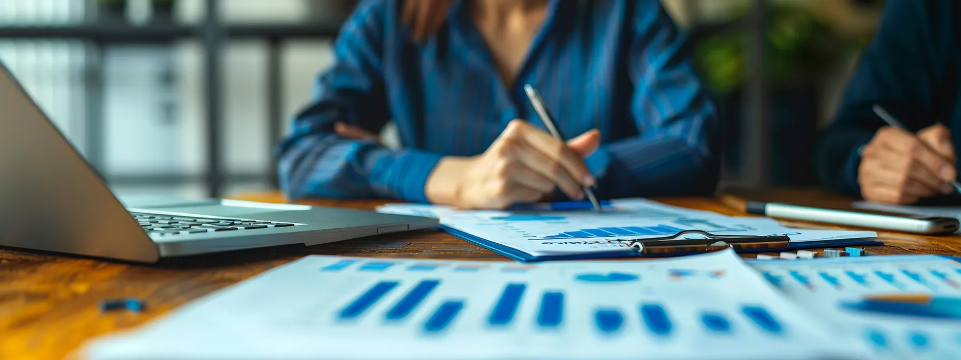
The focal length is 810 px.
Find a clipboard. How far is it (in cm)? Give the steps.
Location: (669, 244)
Edge pixels: (442, 229), (880, 244)
Span in pixels = √((880 − 442)² + (244 − 229)²) = 438 px
Physical span ≈ 24.7 cm
Depth = focal length × physical span / span in pixels = 810 × 24.7 / 438 = 45.7 cm
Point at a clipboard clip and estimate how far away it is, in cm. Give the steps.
Location: (704, 243)
Edge pixels: (618, 241), (789, 241)
Span in pixels = 789 − 618 = 171 px
Physical span ≈ 9.6 cm
Depth = focal length × physical span / span in pixels = 810 × 9.6 / 171 = 45.5 cm
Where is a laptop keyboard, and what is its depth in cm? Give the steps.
Location: (197, 224)
Edge pixels: (133, 218), (295, 224)
Span in pixels = √((295 − 133)² + (224 − 218)²) = 162 px
Physical span ≈ 9.7 cm
Depth = focal length × physical span / span in pixels = 810 × 9.7 / 162 = 48.5 cm
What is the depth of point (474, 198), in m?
0.72
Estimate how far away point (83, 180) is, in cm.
39.3
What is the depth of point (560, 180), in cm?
69.6
